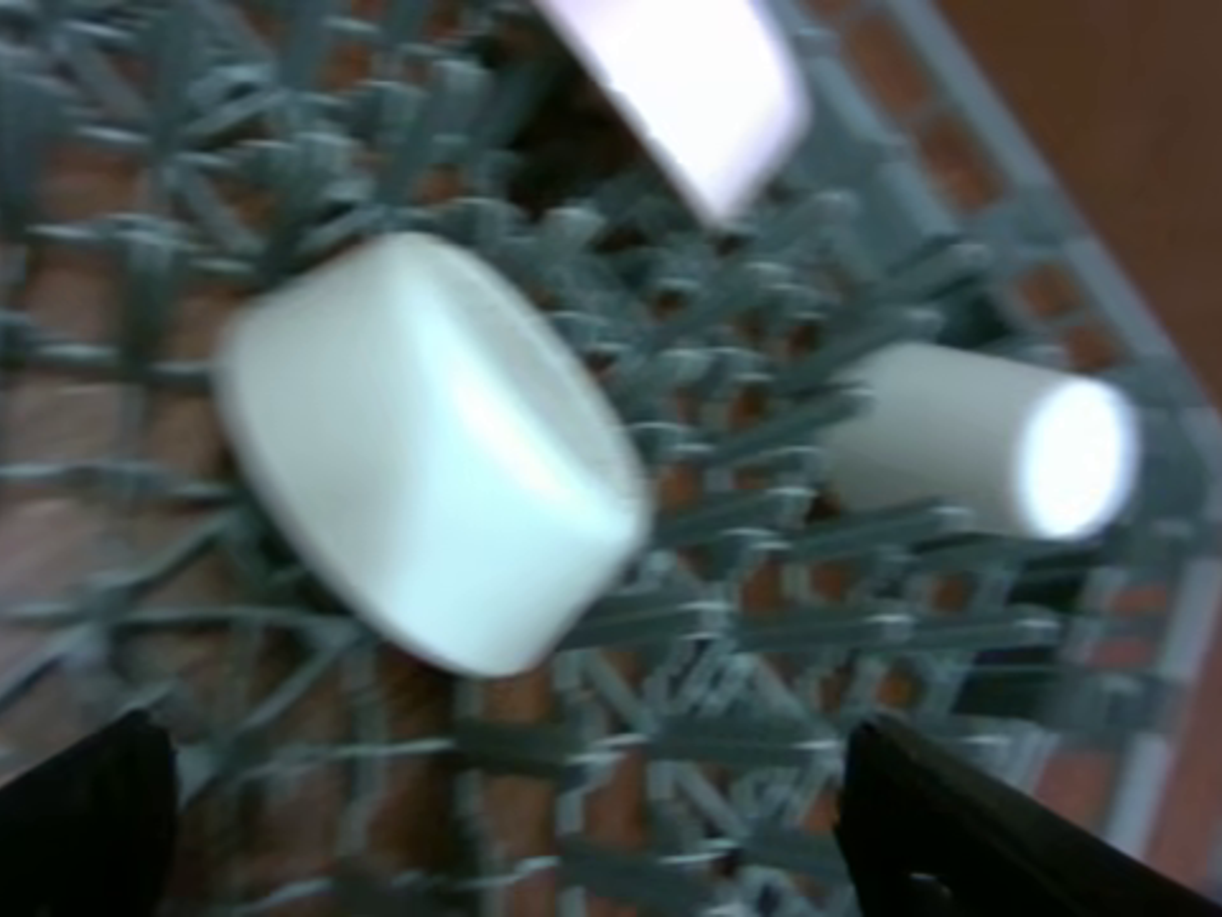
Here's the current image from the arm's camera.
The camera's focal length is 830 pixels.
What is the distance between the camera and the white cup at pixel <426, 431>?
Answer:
7.1 inches
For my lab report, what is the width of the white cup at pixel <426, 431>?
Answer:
4.2 inches
